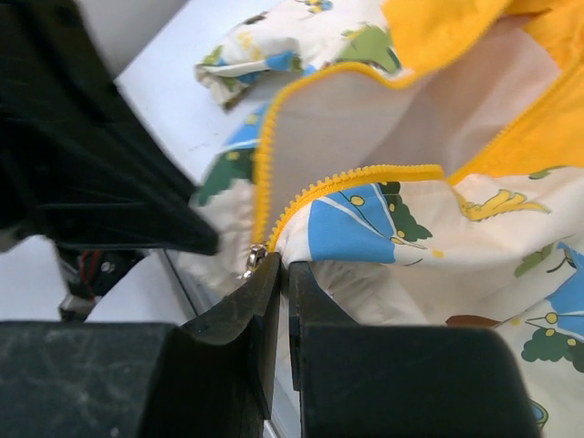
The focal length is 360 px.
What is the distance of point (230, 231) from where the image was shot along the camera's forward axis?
0.161 metres

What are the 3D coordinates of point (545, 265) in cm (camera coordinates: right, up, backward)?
(12.9, -2.6, -18.7)

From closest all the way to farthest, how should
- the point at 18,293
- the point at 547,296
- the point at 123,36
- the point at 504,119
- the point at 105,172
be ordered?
the point at 105,172, the point at 547,296, the point at 504,119, the point at 18,293, the point at 123,36

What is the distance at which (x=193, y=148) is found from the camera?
0.412 meters

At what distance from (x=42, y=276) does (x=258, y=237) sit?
1.420ft

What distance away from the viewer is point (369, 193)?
147mm

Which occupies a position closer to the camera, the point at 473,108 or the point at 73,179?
the point at 73,179

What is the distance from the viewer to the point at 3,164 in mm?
144

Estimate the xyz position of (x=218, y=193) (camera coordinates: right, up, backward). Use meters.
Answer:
(-0.035, 0.010, -0.155)

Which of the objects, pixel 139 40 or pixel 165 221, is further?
pixel 139 40

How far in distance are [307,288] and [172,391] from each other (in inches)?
2.76

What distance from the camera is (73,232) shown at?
0.172m

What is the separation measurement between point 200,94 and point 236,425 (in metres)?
0.440

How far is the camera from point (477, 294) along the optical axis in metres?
0.194

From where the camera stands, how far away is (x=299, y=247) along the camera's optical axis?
0.445 feet

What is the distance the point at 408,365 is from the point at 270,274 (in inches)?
3.42

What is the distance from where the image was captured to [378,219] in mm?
144

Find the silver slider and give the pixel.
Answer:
(253,261)
